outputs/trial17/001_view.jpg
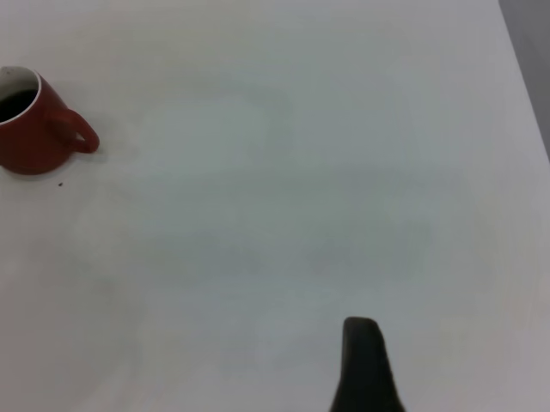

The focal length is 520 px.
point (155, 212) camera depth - 548 mm
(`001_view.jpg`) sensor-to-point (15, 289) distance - 509 mm
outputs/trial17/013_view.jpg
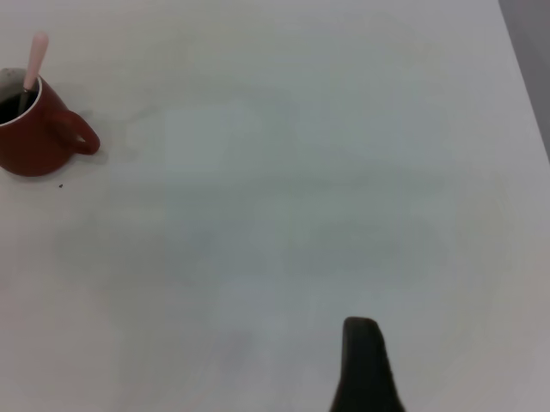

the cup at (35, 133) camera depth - 518 mm
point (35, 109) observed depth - 504 mm
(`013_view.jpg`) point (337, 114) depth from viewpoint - 610 mm
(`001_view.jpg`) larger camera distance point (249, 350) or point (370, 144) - point (370, 144)
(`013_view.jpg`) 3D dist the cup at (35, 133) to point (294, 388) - 347 mm
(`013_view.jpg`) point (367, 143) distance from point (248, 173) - 139 mm
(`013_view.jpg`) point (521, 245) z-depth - 521 mm
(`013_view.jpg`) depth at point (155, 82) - 641 mm
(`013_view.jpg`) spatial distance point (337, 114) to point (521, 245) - 241 mm
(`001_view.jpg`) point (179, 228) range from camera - 538 mm
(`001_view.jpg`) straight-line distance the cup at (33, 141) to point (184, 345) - 254 mm
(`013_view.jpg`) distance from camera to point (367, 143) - 587 mm
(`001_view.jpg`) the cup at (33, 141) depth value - 526 mm
